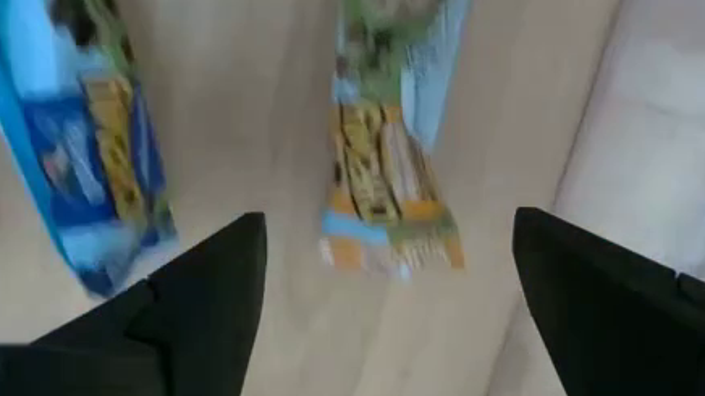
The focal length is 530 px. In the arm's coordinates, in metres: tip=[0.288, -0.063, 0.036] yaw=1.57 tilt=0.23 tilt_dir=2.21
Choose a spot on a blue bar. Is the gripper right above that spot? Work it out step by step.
Blue bar: at (60, 115)
Where the gripper would land: (346, 167)
Gap right in the picture ≈ -0.067 m
Gap up in the picture ≈ 0.023 m
Picture right, in the arm's axes = (cos(yaw), sin(yaw)) = (cos(1.57), sin(1.57)) = (0.001, 1.000)
Picture up, in the arm's axes = (-sin(yaw), cos(yaw)) = (-1.000, 0.001)
Move = gap right × picture right + gap up × picture up = -0.067 × (0.001, 1.000) + 0.023 × (-1.000, 0.001) = (-0.023, -0.067) m
Goal = tip + move = (0.288, -0.063) + (-0.023, -0.067) = (0.265, -0.130) m
Length of the move = √((-0.023)² + (-0.067)²) = 0.071 m
Lined up (within 0.02 m)? 0.071 ≥ 0.02, so no
